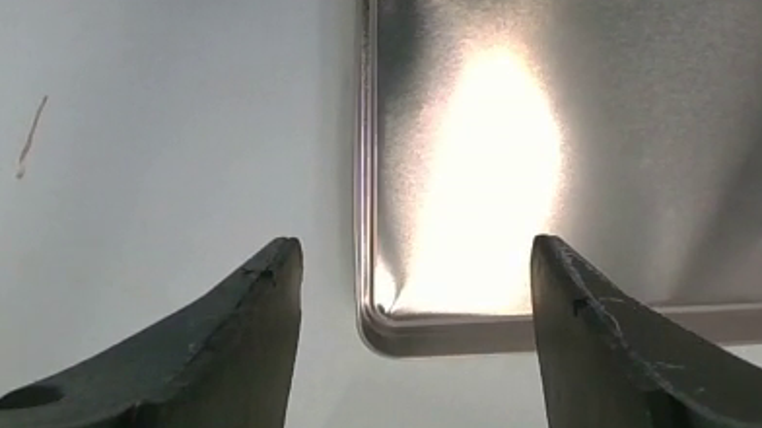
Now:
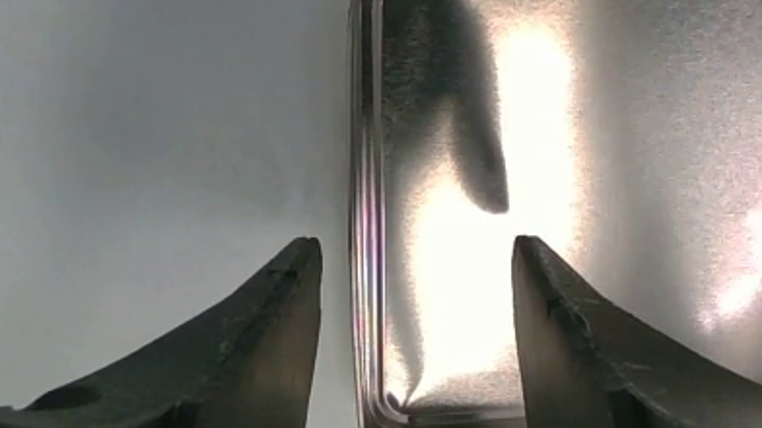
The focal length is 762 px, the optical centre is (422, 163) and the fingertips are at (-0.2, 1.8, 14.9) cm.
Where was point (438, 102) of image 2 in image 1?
[426, 74]
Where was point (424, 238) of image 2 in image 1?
[413, 176]
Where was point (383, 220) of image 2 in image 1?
[377, 162]
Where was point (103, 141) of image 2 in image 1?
[174, 93]
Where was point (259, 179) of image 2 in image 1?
[286, 127]
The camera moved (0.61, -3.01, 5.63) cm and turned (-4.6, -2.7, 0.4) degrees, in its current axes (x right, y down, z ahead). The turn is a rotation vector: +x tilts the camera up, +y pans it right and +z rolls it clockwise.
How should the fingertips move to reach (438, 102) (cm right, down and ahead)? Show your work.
In image 1: (426, 74)
Lens distortion: small
Corrected for the turn = (426, 74) rotated by (4.6, 2.7, -0.4) degrees = (461, 11)
Disparity in y = 11 - 102 = -91 px
Pixels from centre = 11 - 163 = -152 px
Depth = (focal length * move down - pixels from centre * move ahead) / disparity = (762 * (-3.01) - (-152) * 5.63) / (-91) = (-2293.62 - (-855.76)) / (-91) = -1437.86 / (-91) = 15.8 cm
Right of the camera = (x - centre x) * depth / focal length = (438 - 422) * 15.8 / 762 = 0.3 cm
Down from the camera = (y - centre y) * depth / focal length = (102 - 163) * 15.8 / 762 = -1.3 cm
From the fingertips = (right, down, depth) - fingertips = (0.3, -1.3, 15.8) - (-0.2, 1.8, 14.9) = (0.5, -3.1, 0.9) cm
Would the fingertips close on that exact spot? no
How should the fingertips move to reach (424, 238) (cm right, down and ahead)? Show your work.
In image 1: (413, 176)
Lens distortion: small
Corrected for the turn = (413, 176) rotated by (4.6, 2.7, -0.4) degrees = (449, 115)
Disparity in y = 115 - 238 = -123 px
Pixels from centre = 115 - 163 = -48 px
Depth = (focal length * move down - pixels from centre * move ahead) / disparity = (762 * (-3.01) - (-48) * 5.63) / (-123) = (-2293.62 - (-270.24)) / (-123) = -2023.38 / (-123) = 16.5 cm
Right of the camera = (x - centre x) * depth / focal length = (424 - 422) * 16.5 / 762 = 0.0 cm
Down from the camera = (y - centre y) * depth / focal length = (238 - 163) * 16.5 / 762 = 1.6 cm
From the fingertips = (right, down, depth) - fingertips = (0.0, 1.6, 16.5) - (-0.2, 1.8, 14.9) = (0.2, -0.2, 1.6) cm
Would the fingertips close on that exact spot? maybe
